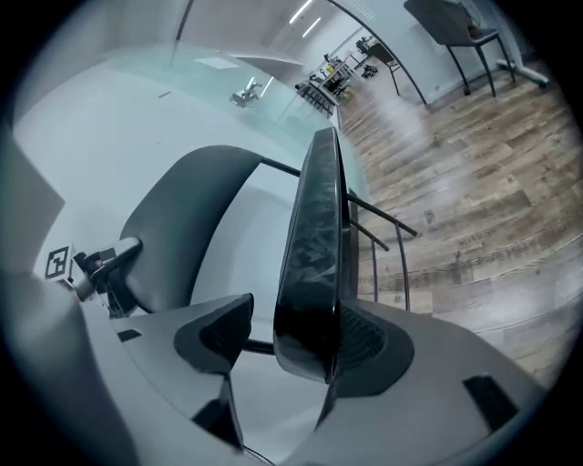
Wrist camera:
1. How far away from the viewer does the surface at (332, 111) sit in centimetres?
Around 269.1cm
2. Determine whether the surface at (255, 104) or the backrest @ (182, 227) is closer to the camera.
The backrest @ (182, 227)
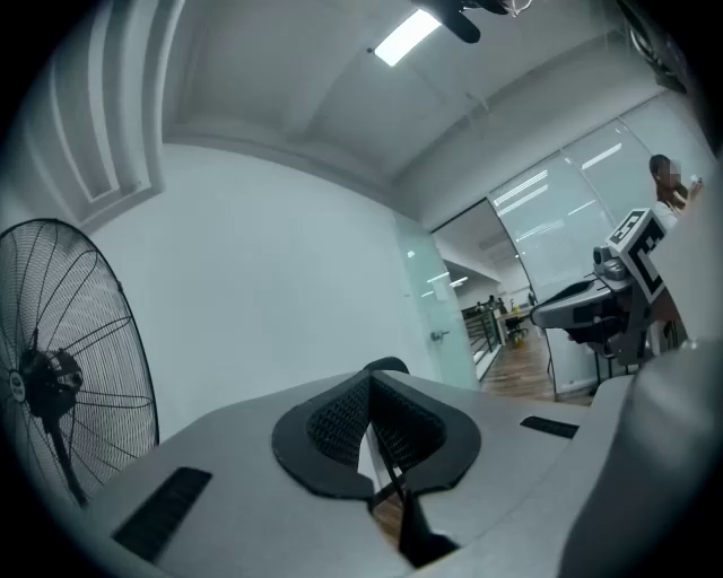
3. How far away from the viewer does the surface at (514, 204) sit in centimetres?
Around 147.7cm
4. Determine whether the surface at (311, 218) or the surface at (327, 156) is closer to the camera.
The surface at (311, 218)
